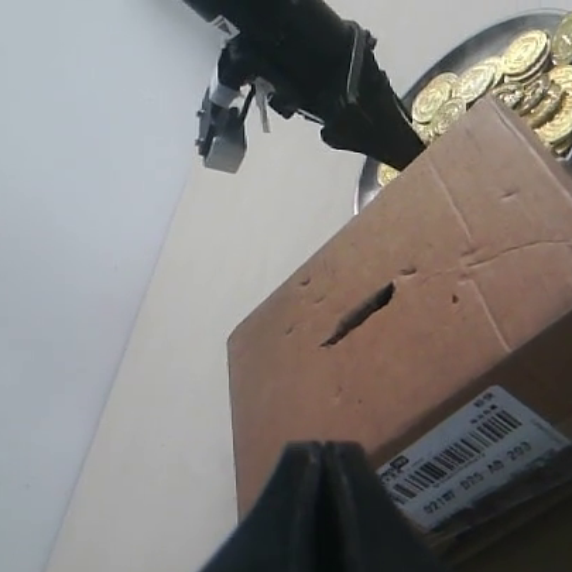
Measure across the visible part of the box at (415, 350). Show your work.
Real size ≈ 15.8 cm
Edge pixels: (320, 248), (546, 490)
Size in the image = √((546 − 320)² + (490 − 248)²) = 331 px
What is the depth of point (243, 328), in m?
0.385
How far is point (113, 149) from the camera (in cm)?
81.8
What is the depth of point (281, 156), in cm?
70.4
